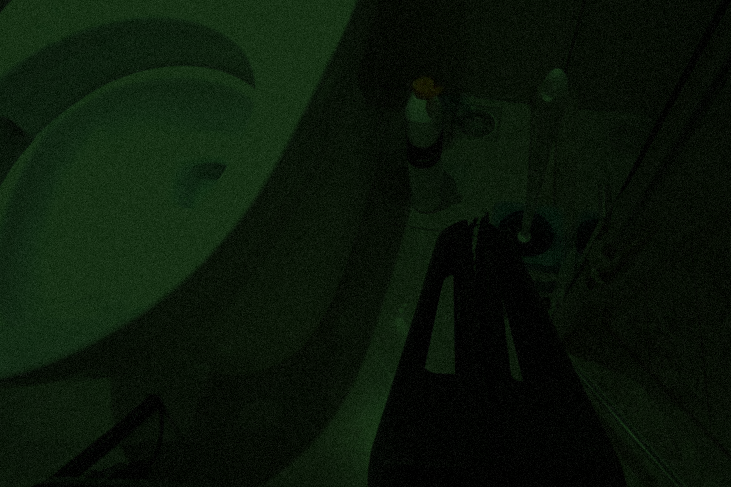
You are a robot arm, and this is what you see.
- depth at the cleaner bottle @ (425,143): 721 millimetres
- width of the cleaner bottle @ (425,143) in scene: 59 millimetres
